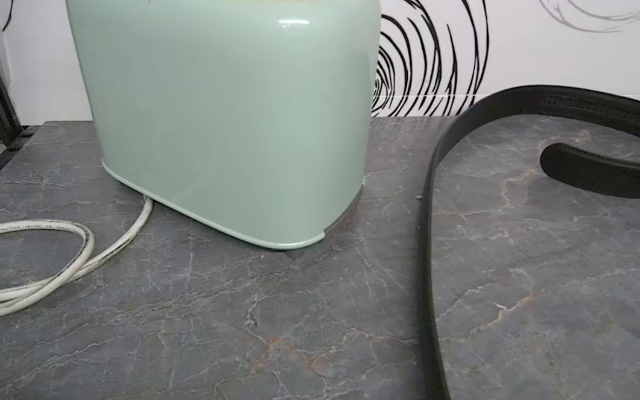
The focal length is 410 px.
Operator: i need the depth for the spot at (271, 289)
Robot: 266 mm
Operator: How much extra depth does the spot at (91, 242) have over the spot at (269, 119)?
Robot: 42 mm
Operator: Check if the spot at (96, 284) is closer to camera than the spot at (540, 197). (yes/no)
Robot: Yes
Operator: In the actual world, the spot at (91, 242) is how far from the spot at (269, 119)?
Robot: 152 mm
